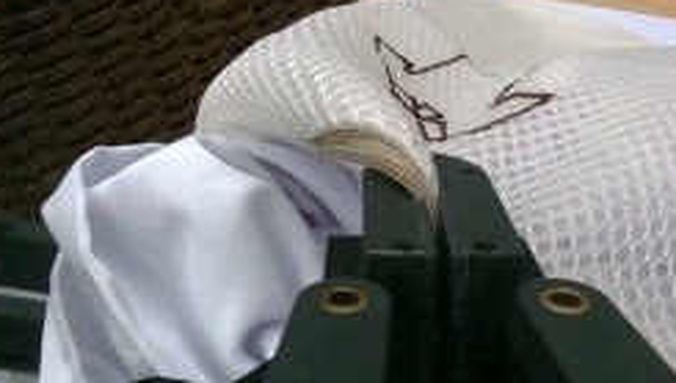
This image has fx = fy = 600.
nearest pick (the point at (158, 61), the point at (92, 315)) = point at (92, 315)
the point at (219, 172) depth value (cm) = 12
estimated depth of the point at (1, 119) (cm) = 27
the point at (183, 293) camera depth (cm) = 12
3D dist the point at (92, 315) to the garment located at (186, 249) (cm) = 3
